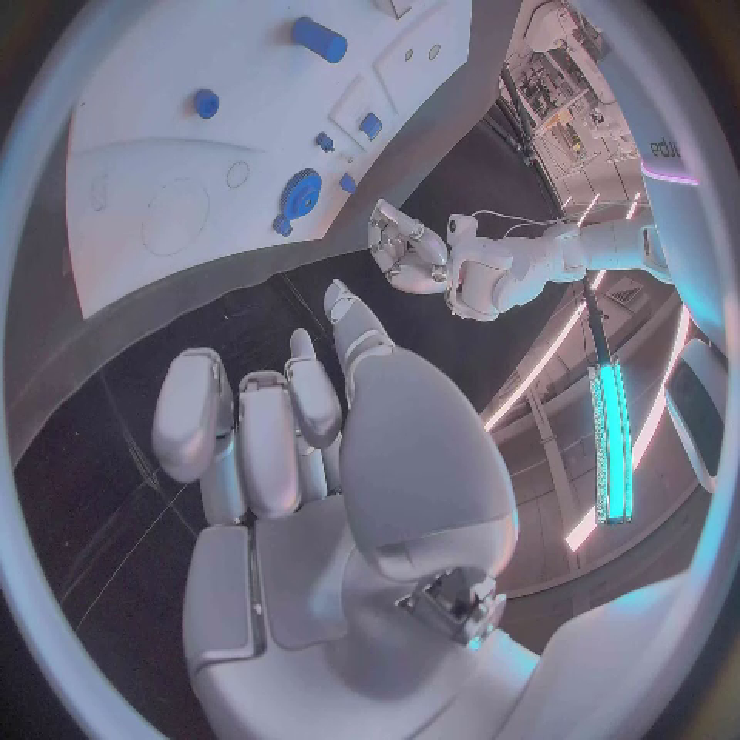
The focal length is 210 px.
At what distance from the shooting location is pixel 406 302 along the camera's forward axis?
1113 mm

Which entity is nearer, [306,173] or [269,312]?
[306,173]

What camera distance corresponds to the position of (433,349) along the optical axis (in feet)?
3.877

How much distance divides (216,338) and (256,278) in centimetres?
54.8

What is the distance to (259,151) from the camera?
0.135 m

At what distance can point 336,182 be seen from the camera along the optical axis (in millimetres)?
280

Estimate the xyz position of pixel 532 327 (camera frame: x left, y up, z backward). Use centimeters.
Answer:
(-114.9, 22.7, -111.5)

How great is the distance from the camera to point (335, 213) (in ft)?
1.198

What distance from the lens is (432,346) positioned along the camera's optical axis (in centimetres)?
117.8

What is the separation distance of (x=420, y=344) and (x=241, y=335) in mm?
931

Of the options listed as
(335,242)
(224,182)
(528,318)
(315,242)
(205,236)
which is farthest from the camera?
(528,318)

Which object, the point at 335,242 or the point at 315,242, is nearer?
the point at 315,242

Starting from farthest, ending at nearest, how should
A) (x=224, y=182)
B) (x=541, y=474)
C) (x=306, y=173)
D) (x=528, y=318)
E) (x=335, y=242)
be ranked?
(x=541, y=474) > (x=528, y=318) > (x=335, y=242) > (x=306, y=173) > (x=224, y=182)

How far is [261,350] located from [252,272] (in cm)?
59.8

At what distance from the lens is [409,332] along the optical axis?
1165 millimetres

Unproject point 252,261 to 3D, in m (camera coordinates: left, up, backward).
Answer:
(0.163, 0.129, -0.268)

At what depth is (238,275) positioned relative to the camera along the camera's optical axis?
0.861 feet

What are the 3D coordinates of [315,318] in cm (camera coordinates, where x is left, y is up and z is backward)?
(24.2, 21.1, -104.4)

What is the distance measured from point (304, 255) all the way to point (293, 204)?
7.79 inches

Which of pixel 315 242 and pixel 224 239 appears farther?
pixel 315 242

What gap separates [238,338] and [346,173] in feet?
2.311

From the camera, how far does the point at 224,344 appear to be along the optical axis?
71.8 centimetres

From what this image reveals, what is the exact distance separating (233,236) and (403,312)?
40.33 inches
